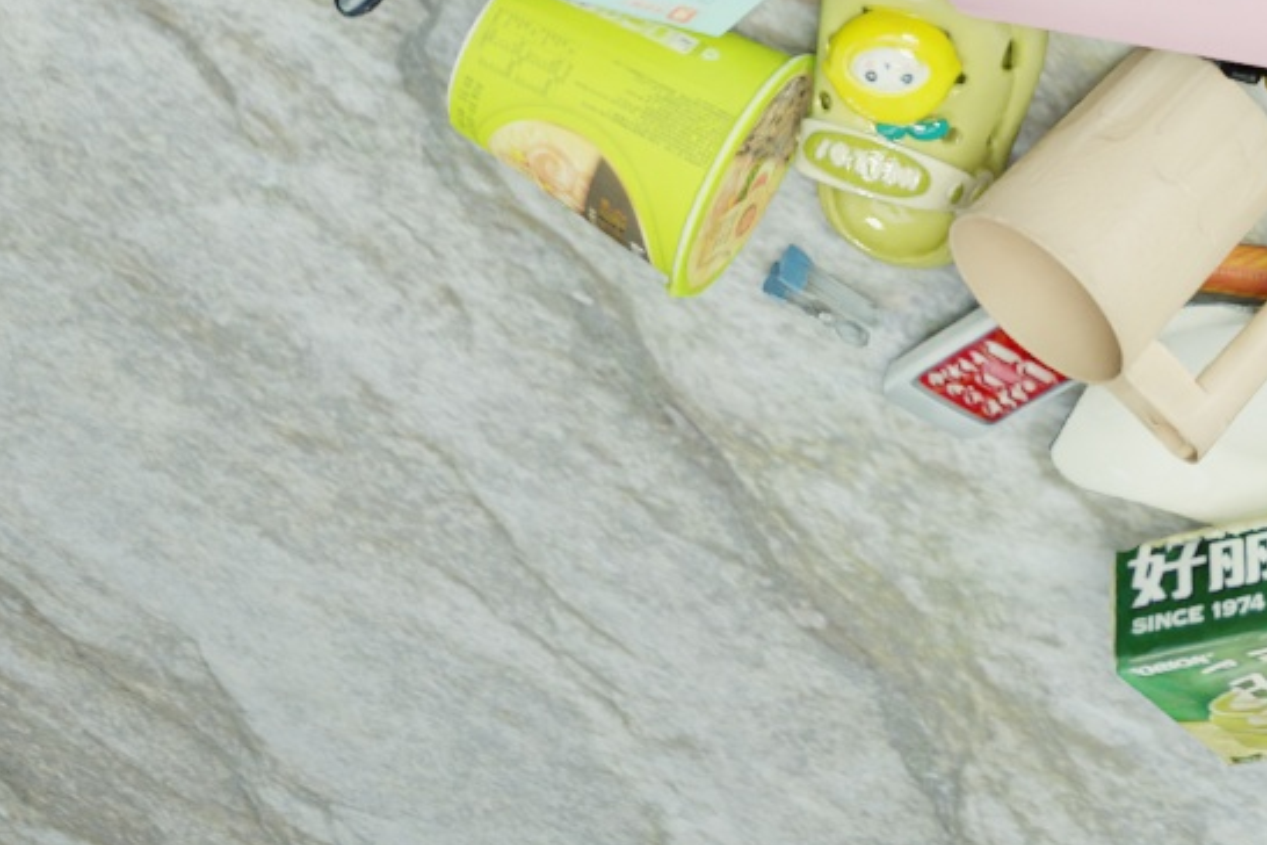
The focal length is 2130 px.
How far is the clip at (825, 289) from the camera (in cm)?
95.8
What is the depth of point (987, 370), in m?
0.922
